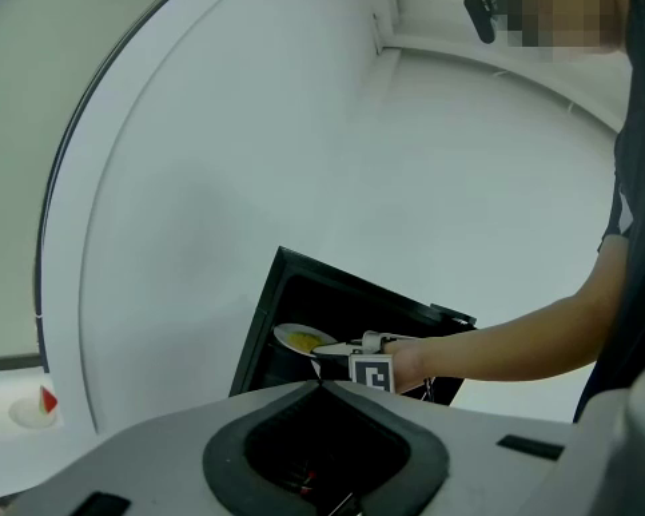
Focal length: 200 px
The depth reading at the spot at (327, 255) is 1083 millimetres.
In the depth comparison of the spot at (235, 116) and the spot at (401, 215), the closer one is the spot at (235, 116).
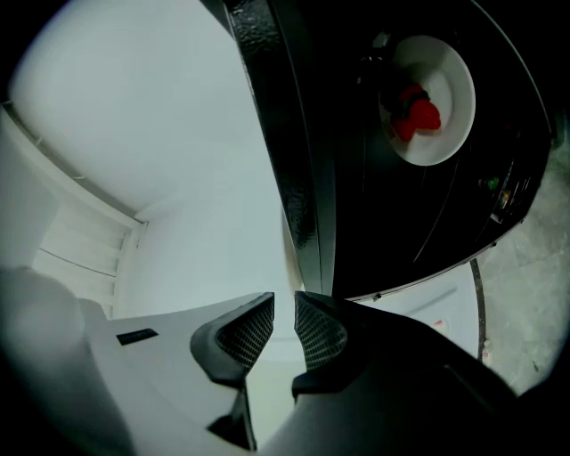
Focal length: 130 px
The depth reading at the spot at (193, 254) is 772 millimetres.
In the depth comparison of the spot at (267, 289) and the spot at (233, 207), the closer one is the spot at (267, 289).
